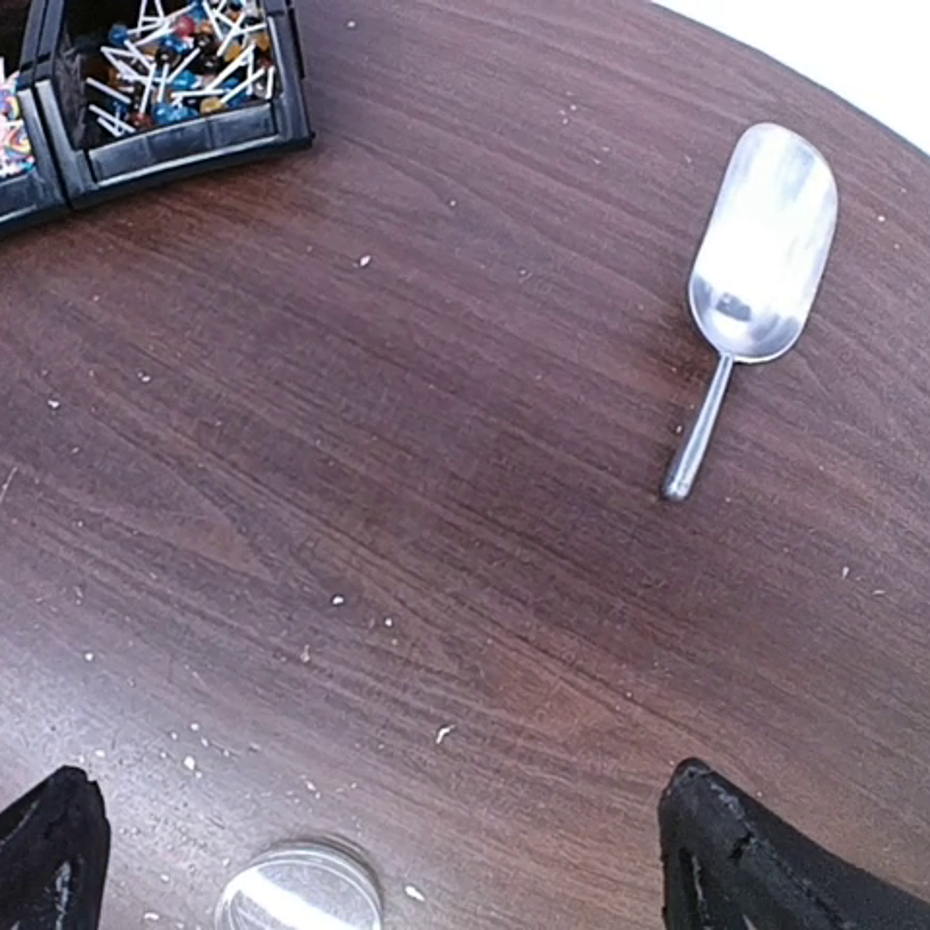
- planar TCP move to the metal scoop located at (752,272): 15.7 centimeters right, 6.5 centimeters up
